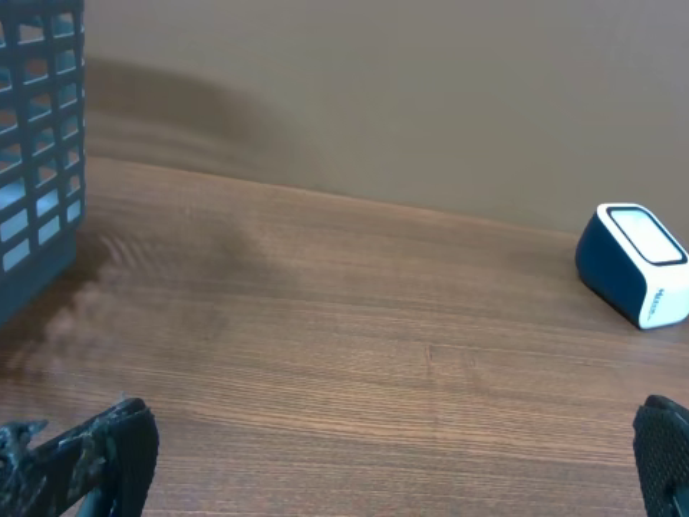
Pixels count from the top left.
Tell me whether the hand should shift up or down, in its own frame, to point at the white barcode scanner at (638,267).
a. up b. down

b.

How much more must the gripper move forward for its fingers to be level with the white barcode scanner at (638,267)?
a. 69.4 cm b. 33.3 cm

b.

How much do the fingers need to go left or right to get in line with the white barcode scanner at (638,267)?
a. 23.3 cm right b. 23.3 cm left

a.

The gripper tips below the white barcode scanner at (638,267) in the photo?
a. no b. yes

b.

